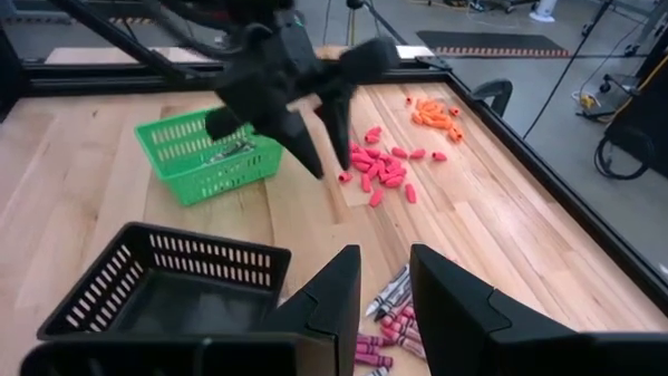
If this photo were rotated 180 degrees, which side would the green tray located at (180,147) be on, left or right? right
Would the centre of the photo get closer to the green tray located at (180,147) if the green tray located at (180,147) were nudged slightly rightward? yes
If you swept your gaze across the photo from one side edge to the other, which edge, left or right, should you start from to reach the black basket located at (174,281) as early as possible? left
